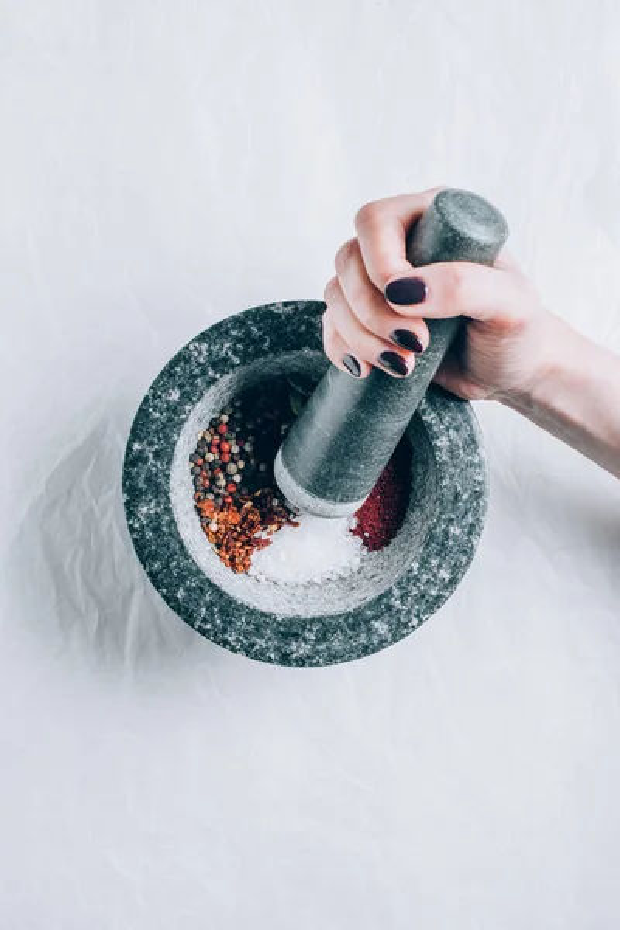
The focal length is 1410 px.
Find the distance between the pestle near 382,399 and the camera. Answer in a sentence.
In this image, the depth of the pestle near 382,399 is roughly 56.2 centimetres.

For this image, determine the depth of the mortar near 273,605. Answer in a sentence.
Seen from the camera, the mortar near 273,605 lies at a depth of 60.5 centimetres.

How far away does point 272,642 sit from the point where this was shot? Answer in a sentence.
From the lens, point 272,642 is about 58.9 centimetres away.

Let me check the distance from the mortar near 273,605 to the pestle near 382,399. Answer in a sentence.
The estimated distance from the pestle near 382,399 to the mortar near 273,605 is 10.6 centimetres.

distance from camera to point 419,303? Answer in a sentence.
In this image, the depth of point 419,303 is roughly 52.1 centimetres.

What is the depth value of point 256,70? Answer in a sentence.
Point 256,70 is at a depth of 70.8 centimetres.

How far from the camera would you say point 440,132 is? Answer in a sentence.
Looking through the camera, point 440,132 is about 71.5 centimetres away.

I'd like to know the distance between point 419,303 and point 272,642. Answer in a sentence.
The 3D distance between point 419,303 and point 272,642 comes to 16.0 centimetres.

